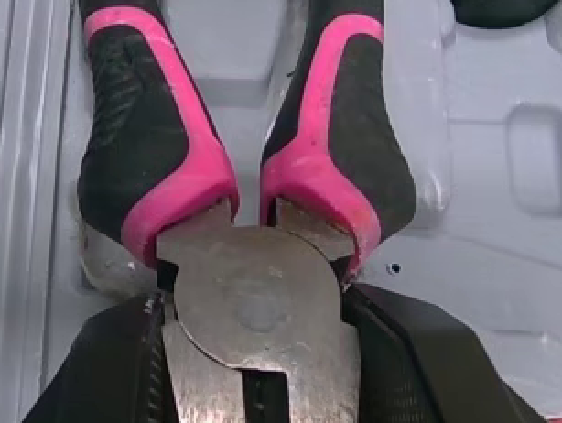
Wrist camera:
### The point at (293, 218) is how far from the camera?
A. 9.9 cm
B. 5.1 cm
A. 9.9 cm

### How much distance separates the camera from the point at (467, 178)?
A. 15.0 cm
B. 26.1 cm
A. 15.0 cm

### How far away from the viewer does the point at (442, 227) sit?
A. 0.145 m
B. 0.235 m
A. 0.145 m

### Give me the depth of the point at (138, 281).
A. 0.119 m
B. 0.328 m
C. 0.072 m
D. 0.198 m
A. 0.119 m

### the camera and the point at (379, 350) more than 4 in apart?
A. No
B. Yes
A. No

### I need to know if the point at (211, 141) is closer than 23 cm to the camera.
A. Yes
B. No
A. Yes

